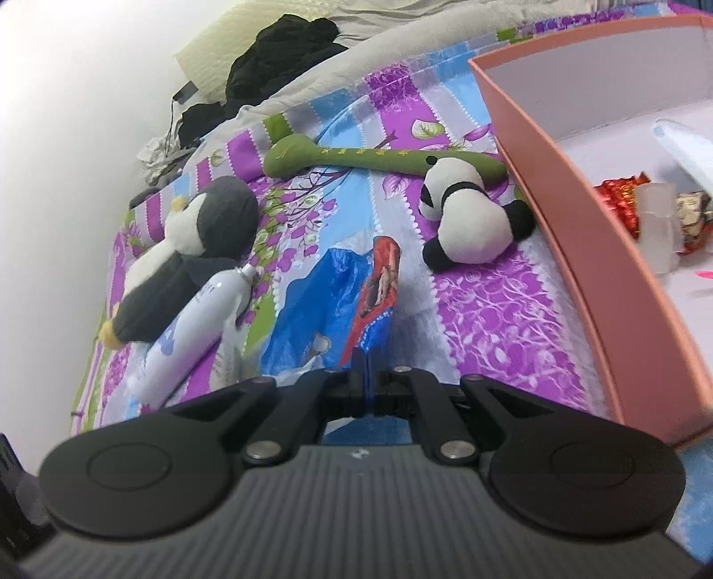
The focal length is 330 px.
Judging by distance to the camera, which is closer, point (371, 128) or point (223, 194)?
point (223, 194)

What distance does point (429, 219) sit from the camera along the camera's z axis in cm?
30.3

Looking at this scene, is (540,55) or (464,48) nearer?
(540,55)

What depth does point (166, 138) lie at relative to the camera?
1.509 meters

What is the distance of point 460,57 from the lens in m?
0.438

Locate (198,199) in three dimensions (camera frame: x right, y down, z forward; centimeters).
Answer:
(-23.4, -11.1, 42.3)

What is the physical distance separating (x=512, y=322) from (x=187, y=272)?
405mm

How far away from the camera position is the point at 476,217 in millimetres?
235

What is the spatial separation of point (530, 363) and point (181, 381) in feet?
1.263

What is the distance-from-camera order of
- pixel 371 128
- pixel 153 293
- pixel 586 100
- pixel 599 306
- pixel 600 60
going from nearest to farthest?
pixel 599 306 < pixel 600 60 < pixel 586 100 < pixel 153 293 < pixel 371 128

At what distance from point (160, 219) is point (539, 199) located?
81.1 cm

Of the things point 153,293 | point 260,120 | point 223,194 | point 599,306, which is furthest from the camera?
point 260,120

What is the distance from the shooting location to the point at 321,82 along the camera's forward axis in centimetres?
55.2

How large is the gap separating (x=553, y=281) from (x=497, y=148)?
0.563 ft

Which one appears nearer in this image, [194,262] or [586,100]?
[586,100]

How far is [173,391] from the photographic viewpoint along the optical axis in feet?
1.180

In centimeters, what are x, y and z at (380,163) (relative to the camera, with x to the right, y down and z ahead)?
(2.3, -14.0, 38.8)

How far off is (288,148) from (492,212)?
1.326 feet

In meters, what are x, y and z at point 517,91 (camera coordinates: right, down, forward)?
(0.145, -0.174, 0.249)

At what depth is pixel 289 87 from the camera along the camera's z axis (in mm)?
689

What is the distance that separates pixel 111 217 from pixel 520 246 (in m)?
1.723

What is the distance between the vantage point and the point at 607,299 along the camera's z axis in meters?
0.112

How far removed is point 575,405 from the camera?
140 millimetres
